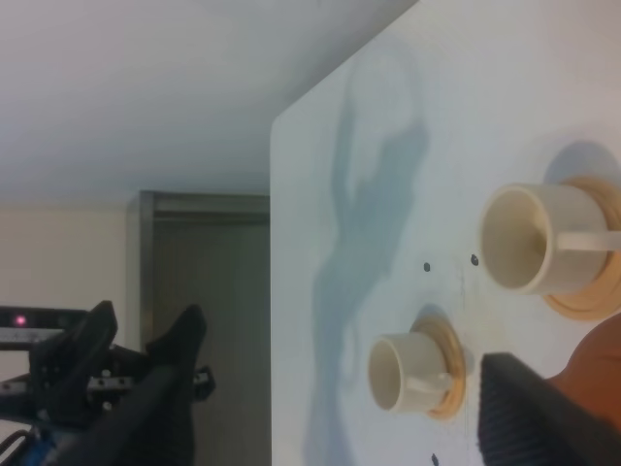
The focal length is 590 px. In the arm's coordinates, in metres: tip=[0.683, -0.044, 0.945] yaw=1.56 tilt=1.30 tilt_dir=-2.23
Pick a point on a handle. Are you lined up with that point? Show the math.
Handle: pixel (439, 382)
Going straight down, the gripper lands: right of the picture
Gap right in the picture ≈ -0.222 m
Gap up in the picture ≈ -0.006 m
Picture right, in the arm's axes = (cos(yaw), sin(yaw)) = (cos(1.56), sin(1.56)) = (0.011, 1.000)
Picture up, in the arm's axes = (-sin(yaw), cos(yaw)) = (-1.000, 0.011)
Move = gap right × picture right + gap up × picture up = -0.222 × (0.011, 1.000) + (-0.006) × (-1.000, 0.011) = (0.004, -0.222) m
Goal = tip + move = (0.683, -0.044) + (0.004, -0.222) = (0.687, -0.266) m
Length of the move = √(0.004² + (-0.222)²) = 0.222 m
Lined up (within 0.02 m)? 0.222 ≥ 0.02, so no
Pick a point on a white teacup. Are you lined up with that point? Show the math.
White teacup: pixel (410, 381)
Going straight down, the gripper lands: right of the picture
Gap right in the picture ≈ -0.226 m
Gap up in the picture ≈ -0.005 m
Picture right, in the arm's axes = (cos(yaw), sin(yaw)) = (cos(1.56), sin(1.56)) = (0.011, 1.000)
Picture up, in the arm's axes = (-sin(yaw), cos(yaw)) = (-1.000, 0.011)
Move = gap right × picture right + gap up × picture up = -0.226 × (0.011, 1.000) + (-0.005) × (-1.000, 0.011) = (0.003, -0.226) m
Goal = tip + move = (0.683, -0.044) + (0.003, -0.226) = (0.686, -0.270) m
Length of the move = √(0.003² + (-0.226)²) = 0.226 m
Lined up (within 0.02 m)? 0.226 ≥ 0.02, so no
